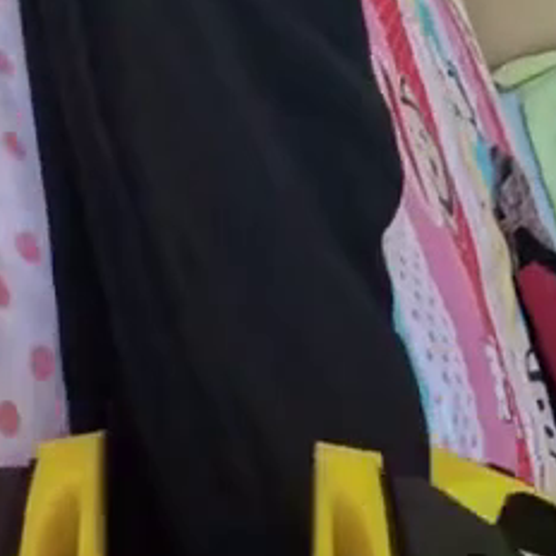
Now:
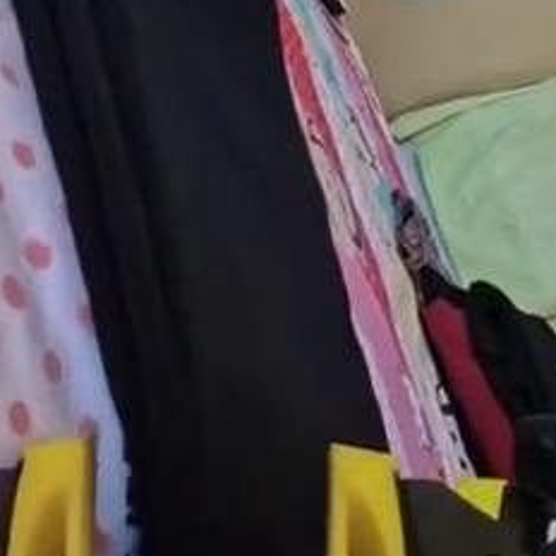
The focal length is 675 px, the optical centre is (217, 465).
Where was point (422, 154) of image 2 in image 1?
[528, 104]
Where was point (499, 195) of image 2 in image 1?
out of view
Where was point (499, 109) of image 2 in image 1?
out of view
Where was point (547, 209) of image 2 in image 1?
out of view
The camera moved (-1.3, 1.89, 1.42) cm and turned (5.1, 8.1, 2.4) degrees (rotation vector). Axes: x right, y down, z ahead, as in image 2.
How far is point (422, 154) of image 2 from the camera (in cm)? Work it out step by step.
Match in image 1: (528, 104)
Lens distortion: too large to triangulate
Depth by eye ≈ 217.9 cm
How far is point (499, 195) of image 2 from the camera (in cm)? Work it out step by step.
Match in image 1: out of view, so can't triangulate
Depth by eye ≈ 207.9 cm
